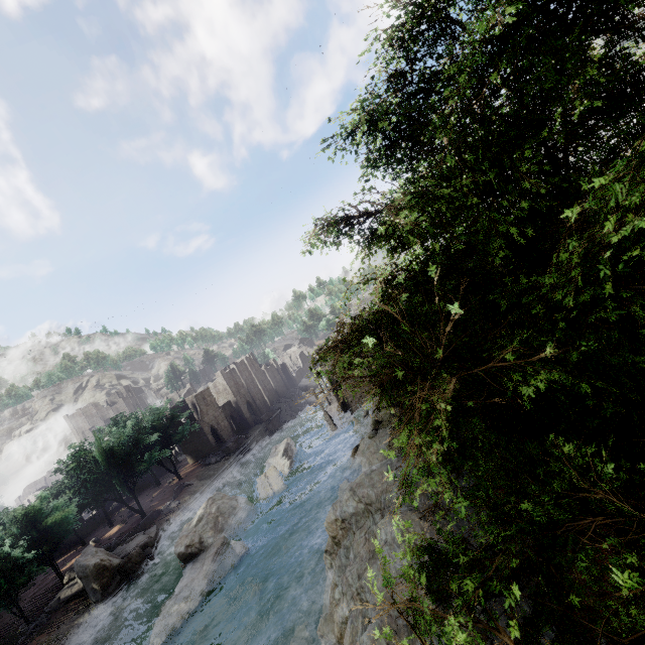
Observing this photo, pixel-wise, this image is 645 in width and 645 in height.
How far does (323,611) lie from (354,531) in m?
4.09

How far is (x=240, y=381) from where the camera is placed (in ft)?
219

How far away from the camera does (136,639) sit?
21.0 m

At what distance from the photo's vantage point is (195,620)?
67.1ft

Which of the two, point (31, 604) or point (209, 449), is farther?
point (209, 449)

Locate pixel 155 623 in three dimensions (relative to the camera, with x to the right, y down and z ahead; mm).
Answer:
(-10368, 18700, 20047)

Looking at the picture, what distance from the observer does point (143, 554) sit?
2944 centimetres

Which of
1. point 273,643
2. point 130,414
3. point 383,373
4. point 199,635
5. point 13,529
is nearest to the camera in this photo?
point 383,373

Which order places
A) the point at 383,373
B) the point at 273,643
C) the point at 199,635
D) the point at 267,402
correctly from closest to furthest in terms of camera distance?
the point at 383,373 < the point at 273,643 < the point at 199,635 < the point at 267,402

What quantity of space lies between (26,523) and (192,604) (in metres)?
20.3

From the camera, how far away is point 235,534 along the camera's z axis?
27.5 m

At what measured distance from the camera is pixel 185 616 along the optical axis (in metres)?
20.6

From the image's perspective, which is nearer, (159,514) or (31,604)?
(31,604)

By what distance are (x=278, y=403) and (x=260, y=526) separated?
149 feet

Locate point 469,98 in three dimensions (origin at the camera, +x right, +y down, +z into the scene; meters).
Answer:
(1.58, -2.42, 3.48)

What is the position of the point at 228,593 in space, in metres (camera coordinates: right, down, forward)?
(-6.27, 18.00, 21.45)

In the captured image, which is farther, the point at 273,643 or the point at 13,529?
the point at 13,529

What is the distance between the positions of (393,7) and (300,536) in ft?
89.4

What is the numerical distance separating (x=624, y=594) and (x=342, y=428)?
38868mm

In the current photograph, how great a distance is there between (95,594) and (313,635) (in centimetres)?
2219

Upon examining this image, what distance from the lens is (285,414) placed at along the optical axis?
6456 cm

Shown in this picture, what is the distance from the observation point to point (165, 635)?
63.7ft

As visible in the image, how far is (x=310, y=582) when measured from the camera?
60.0 feet
